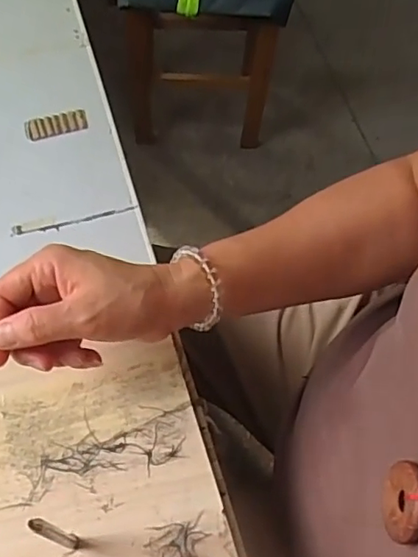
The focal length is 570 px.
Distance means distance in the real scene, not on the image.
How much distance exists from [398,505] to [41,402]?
0.247m

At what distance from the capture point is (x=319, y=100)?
4.884 feet

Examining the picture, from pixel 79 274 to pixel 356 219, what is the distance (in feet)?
0.628

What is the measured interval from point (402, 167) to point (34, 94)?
351 millimetres

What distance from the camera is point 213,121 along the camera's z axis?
1.435 m

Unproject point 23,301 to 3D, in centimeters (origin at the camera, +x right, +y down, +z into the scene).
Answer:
(-11.4, 1.4, 34.2)

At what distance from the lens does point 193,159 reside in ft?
4.776

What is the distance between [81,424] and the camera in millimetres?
397

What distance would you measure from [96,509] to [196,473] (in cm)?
7.2

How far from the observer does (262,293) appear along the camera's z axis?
0.385m

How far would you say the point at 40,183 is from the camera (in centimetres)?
50.6

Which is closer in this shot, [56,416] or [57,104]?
[56,416]

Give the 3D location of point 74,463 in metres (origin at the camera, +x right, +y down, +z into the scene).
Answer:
(-0.093, 0.129, 0.386)

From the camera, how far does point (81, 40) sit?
0.581 meters

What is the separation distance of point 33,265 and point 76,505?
16.4cm

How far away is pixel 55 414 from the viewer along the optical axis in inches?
15.70

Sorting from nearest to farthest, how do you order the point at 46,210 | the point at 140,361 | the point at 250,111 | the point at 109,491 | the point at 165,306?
1. the point at 165,306
2. the point at 109,491
3. the point at 140,361
4. the point at 46,210
5. the point at 250,111

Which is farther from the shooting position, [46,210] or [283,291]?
[46,210]

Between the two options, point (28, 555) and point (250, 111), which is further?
point (250, 111)

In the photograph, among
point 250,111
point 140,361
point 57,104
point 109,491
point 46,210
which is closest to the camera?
point 109,491

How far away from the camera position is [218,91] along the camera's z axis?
4.340 ft

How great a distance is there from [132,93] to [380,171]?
3.417 feet

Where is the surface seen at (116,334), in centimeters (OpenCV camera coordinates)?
(-5.5, 3.3, 33.4)
